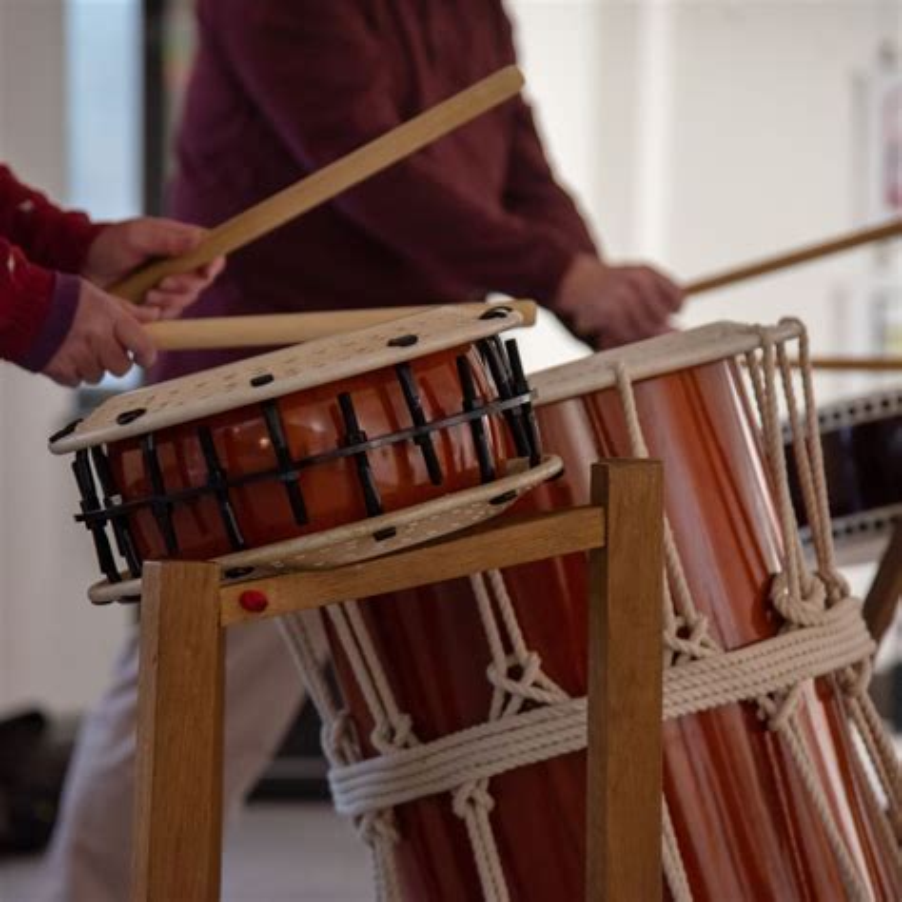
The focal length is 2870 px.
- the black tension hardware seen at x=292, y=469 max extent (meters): 0.31
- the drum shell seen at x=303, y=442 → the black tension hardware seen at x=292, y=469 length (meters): 0.02
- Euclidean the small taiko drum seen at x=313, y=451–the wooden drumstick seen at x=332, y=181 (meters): 0.48
